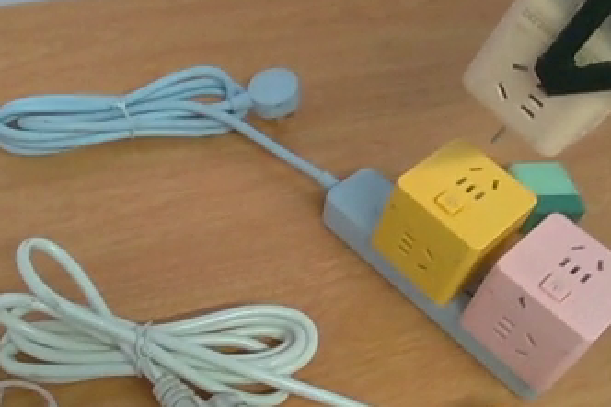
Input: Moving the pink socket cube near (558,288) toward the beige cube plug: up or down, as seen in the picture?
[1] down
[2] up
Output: [2] up
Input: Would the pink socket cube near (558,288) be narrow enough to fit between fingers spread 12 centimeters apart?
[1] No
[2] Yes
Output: [2] Yes
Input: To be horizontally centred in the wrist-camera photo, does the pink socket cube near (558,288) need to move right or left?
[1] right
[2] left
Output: [2] left
